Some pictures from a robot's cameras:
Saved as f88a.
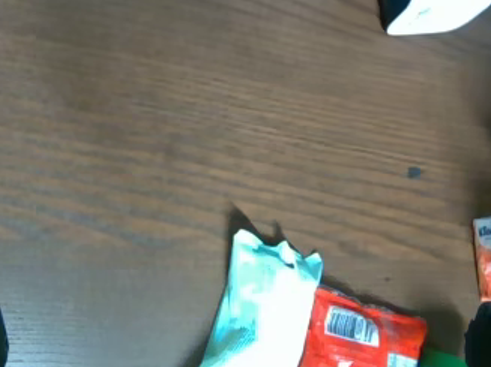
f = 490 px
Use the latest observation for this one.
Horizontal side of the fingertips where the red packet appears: right
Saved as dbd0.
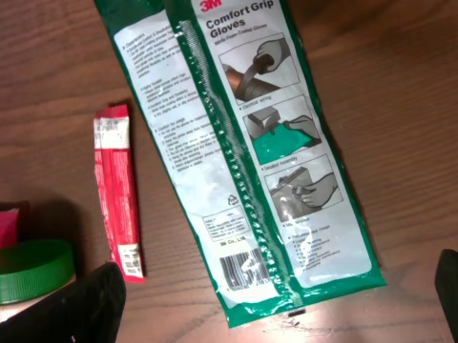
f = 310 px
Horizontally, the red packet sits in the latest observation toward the left.
